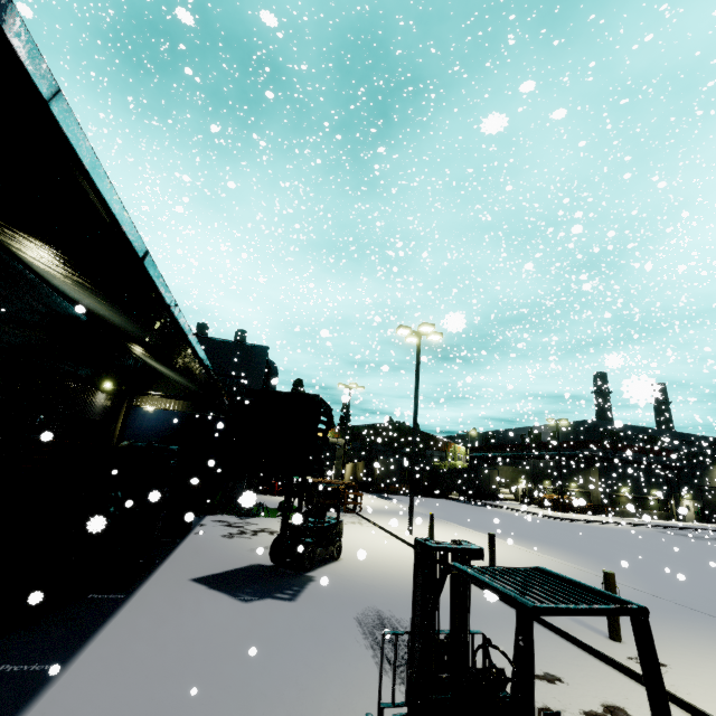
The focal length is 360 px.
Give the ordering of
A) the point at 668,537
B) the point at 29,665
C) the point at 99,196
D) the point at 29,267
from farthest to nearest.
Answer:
the point at 668,537, the point at 29,267, the point at 29,665, the point at 99,196

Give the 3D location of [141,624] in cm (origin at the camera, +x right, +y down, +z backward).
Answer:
(-362, 446, -598)

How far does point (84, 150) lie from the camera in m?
3.41

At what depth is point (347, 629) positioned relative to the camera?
656 cm

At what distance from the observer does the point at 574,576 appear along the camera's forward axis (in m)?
11.4

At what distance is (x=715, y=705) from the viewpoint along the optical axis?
498cm

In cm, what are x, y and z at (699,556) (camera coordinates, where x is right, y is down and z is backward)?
(1883, 1094, -1972)

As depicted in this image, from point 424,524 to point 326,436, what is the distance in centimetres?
1301

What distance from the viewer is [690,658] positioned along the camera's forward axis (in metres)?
6.38

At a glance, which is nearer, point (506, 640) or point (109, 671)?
point (109, 671)

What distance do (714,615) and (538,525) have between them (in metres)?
20.2

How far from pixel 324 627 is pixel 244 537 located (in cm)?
767

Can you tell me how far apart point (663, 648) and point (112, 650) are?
373 inches

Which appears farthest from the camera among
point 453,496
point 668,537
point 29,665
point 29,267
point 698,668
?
point 453,496

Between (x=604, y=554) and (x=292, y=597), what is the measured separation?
17249 millimetres

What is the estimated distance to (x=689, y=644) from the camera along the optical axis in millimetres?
6969

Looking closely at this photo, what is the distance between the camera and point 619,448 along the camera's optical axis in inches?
1730

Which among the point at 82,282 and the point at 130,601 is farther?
the point at 82,282

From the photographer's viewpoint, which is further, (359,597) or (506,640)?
(359,597)

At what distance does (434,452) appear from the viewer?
5628cm

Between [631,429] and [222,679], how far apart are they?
178 ft

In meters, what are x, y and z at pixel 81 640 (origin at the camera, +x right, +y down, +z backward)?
(-4.14, 4.22, -5.35)

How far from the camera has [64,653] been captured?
4973 mm
